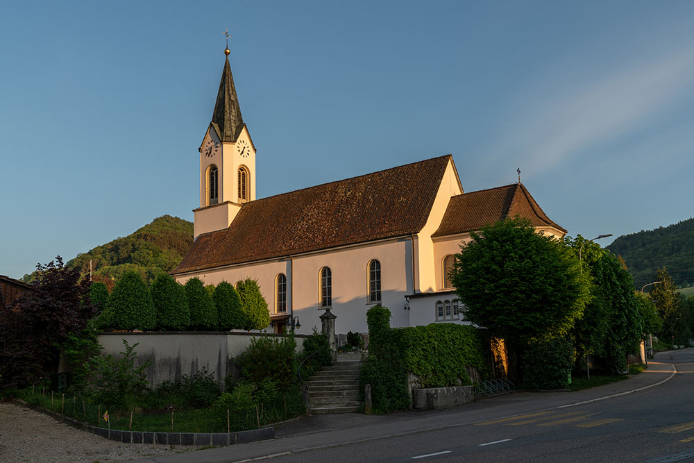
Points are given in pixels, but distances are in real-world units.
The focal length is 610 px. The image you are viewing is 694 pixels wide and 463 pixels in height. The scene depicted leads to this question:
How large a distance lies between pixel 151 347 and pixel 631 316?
870 inches

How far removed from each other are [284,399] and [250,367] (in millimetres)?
2487

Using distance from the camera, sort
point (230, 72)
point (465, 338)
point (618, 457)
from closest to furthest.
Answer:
point (618, 457) < point (465, 338) < point (230, 72)

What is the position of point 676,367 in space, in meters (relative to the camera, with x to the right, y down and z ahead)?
(20.03, 8.27, 37.16)

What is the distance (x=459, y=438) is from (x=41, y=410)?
1176 cm

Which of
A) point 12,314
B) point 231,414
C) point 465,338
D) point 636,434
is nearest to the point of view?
point 636,434

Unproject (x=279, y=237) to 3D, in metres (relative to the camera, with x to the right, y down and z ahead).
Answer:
(-4.34, 0.40, 39.22)

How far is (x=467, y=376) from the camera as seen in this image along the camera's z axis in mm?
21859

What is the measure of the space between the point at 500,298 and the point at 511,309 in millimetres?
563

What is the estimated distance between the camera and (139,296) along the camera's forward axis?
22.7 metres

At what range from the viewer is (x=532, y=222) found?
31.4m

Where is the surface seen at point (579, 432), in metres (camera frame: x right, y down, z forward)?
(4.80, 4.15, 12.62)

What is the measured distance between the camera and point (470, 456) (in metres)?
10.6

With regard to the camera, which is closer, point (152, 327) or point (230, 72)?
point (152, 327)

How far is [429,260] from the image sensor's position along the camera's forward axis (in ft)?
109

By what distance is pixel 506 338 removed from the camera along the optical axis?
23.5 m

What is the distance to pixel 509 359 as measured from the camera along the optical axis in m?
24.3

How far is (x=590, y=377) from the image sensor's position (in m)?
27.0

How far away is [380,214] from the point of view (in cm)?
3522

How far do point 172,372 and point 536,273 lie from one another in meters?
13.3

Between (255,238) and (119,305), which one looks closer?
(119,305)

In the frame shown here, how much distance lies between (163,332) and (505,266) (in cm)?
1258

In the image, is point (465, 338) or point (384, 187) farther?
point (384, 187)
